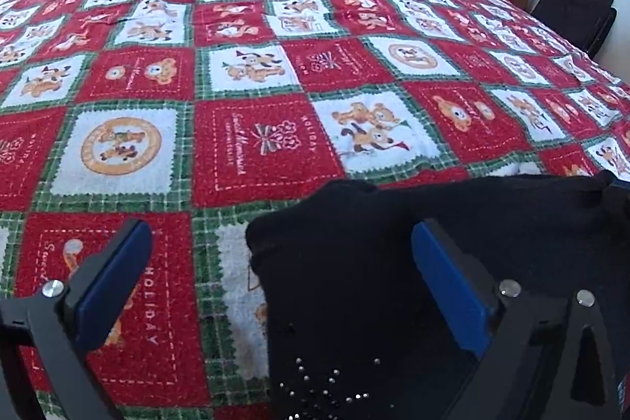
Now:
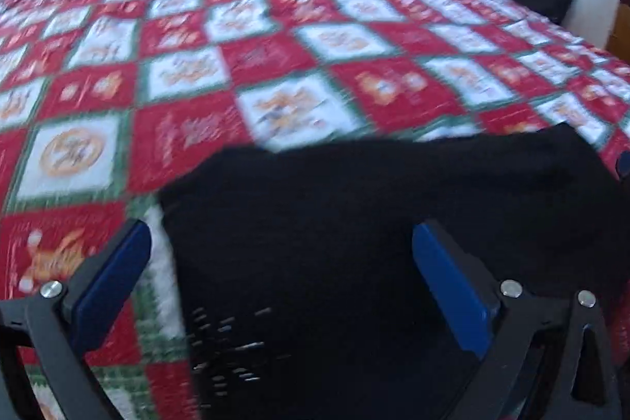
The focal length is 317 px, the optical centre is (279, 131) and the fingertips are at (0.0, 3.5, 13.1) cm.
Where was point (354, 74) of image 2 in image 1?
[429, 94]
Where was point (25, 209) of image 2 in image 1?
[61, 208]
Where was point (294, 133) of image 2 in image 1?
[377, 154]
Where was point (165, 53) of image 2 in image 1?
[224, 43]
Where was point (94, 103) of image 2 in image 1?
[147, 89]
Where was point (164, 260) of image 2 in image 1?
[241, 292]
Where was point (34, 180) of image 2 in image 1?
[74, 173]
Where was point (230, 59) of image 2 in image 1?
[298, 60]
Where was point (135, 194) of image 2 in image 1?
[202, 206]
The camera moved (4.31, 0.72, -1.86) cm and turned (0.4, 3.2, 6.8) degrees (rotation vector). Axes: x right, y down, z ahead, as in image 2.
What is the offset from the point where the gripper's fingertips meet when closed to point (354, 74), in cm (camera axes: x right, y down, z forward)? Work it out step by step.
Same point in image 1: (429, 94)
Lens distortion: too large to triangulate
Estimated depth: about 27.6 cm
Right of the camera: about 6.8 cm
Down from the camera: about -5.1 cm
From the fingertips = (right, down, depth) - fingertips = (6.8, -5.1, 27.6) - (0.0, 3.5, 13.1) = (6.8, -8.6, 14.5) cm
Would closing now pinch that exact spot? no
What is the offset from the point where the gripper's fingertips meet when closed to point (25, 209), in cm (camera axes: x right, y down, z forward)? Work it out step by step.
Same point in image 1: (61, 208)
Lens distortion: too large to triangulate
Estimated depth: about 15.2 cm
Right of the camera: about -16.5 cm
Down from the camera: about 5.1 cm
From the fingertips = (right, down, depth) - fingertips = (-16.5, 5.1, 15.2) - (0.0, 3.5, 13.1) = (-16.5, 1.6, 2.1) cm
Would closing now pinch that exact spot? no
